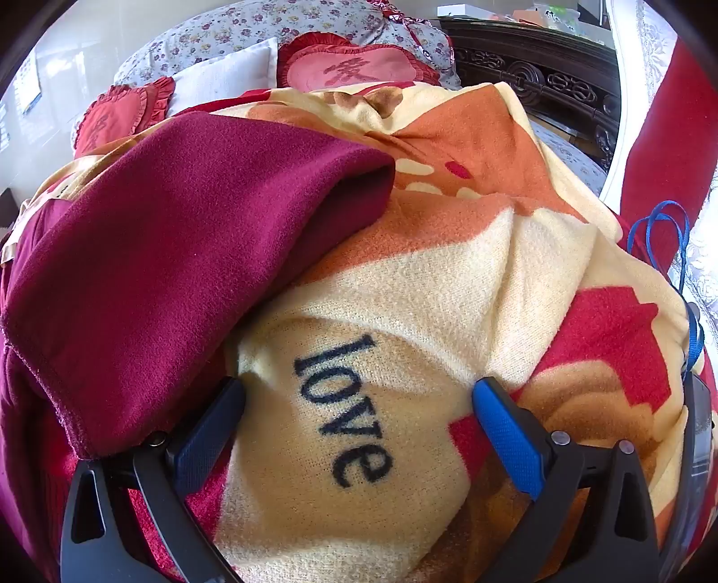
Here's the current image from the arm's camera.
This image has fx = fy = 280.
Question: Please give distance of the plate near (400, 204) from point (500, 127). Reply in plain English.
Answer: This image doesn't seem to have a plate in it.

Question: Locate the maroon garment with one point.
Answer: (157, 251)

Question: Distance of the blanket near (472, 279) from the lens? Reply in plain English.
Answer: It's 3.9 in away.

